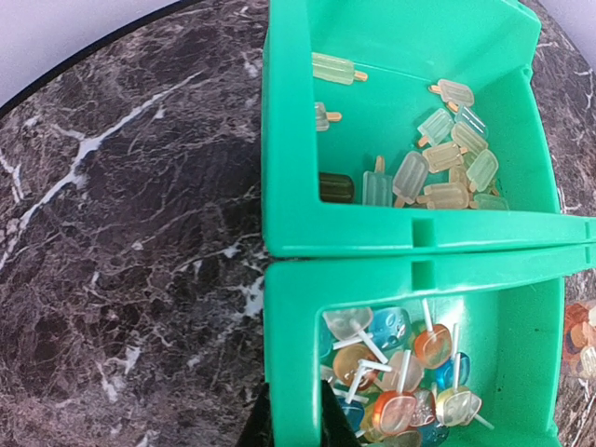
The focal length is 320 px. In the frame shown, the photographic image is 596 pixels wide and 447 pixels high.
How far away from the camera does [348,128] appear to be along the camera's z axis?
156 mm

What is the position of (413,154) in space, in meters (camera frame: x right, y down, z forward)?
(0.065, -0.038, 0.159)

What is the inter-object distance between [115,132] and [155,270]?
4.07 inches

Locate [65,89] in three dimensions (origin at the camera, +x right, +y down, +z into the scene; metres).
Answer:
(-0.182, -0.109, 0.199)

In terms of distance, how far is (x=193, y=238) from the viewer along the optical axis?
195 mm

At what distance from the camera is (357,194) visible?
0.153 m

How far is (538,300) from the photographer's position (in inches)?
5.34

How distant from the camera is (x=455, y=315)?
150mm

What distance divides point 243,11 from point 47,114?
188 millimetres

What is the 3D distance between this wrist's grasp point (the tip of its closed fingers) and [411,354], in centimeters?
7.2

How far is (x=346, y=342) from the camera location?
0.132 meters

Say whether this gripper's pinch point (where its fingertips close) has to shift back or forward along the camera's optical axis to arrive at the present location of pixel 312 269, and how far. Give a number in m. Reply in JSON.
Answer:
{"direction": "back", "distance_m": 0.027}

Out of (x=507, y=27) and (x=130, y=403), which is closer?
(x=507, y=27)

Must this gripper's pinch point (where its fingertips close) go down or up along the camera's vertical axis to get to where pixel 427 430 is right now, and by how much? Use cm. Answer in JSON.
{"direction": "down", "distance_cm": 5.4}

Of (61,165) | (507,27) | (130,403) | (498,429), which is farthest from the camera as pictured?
(61,165)

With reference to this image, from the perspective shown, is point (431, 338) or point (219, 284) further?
point (219, 284)

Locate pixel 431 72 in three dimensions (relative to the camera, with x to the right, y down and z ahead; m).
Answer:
(0.085, -0.092, 0.165)

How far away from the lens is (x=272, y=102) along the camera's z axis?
0.067 m

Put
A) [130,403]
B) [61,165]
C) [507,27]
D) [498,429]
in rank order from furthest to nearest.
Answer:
1. [61,165]
2. [130,403]
3. [498,429]
4. [507,27]

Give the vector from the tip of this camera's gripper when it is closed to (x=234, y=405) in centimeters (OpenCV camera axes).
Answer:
(-3.8, 6.0, 8.6)

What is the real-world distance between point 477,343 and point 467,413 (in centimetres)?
4.1

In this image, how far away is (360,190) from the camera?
154 mm

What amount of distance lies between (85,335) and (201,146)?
150 millimetres

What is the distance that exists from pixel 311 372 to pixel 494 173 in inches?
6.56

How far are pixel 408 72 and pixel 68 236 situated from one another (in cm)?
24.2

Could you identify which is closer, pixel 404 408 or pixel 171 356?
pixel 404 408

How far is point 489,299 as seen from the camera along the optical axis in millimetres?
157
